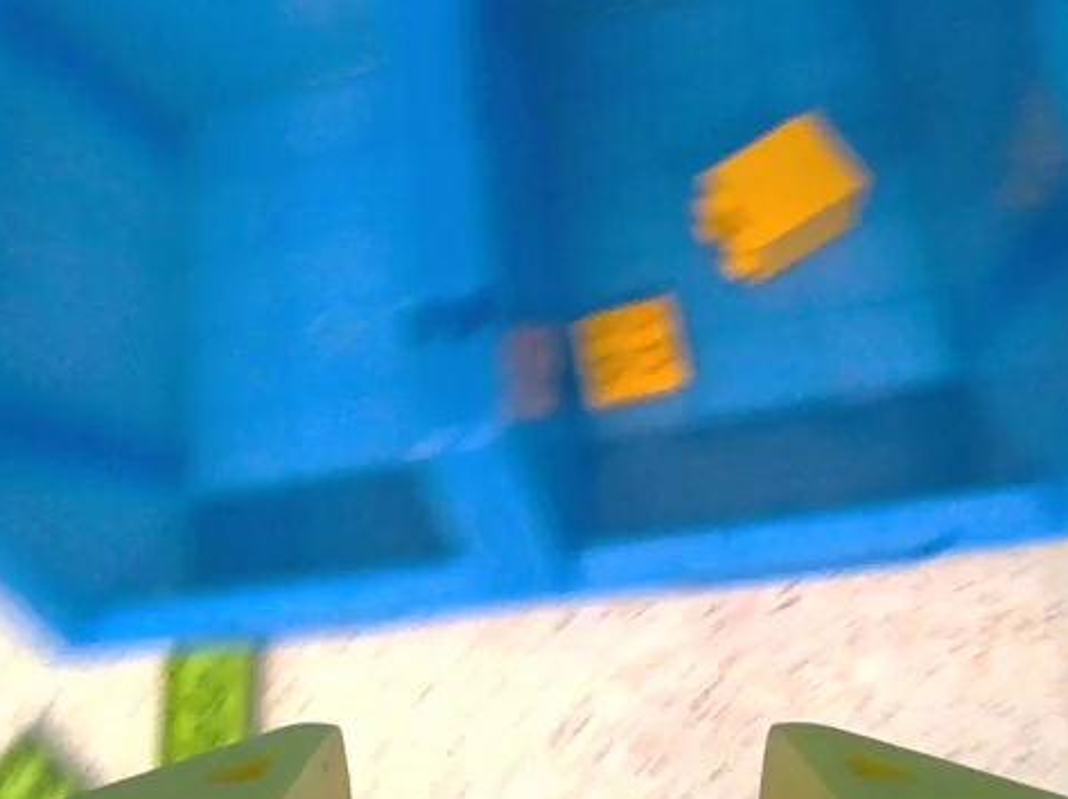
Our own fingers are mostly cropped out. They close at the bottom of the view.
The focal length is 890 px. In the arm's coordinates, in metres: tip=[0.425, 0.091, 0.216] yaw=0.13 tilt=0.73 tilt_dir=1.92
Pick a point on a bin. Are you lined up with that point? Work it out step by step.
Bin: at (269, 226)
Going straight down, the gripper lands at: (674, 697)
Gap right in the image: about -0.151 m
Gap up in the image: about 0.182 m
Image right, in the arm's axes = (cos(yaw), sin(yaw)) = (cos(0.13), sin(0.13)) = (0.992, 0.130)
Image up, in the arm's axes = (-sin(yaw), cos(yaw)) = (-0.130, 0.992)
Move = gap right * image right + gap up * image up = -0.151 * (0.992, 0.130) + 0.182 * (-0.130, 0.992) = (-0.173, 0.161) m
Target = tip + move = (0.425, 0.091) + (-0.173, 0.161) = (0.252, 0.252) m
Length of the move = sqrt((-0.173)^2 + 0.161^2) = 0.236 m
Lined up (within 0.02 m)? 0.236 >= 0.02, so no
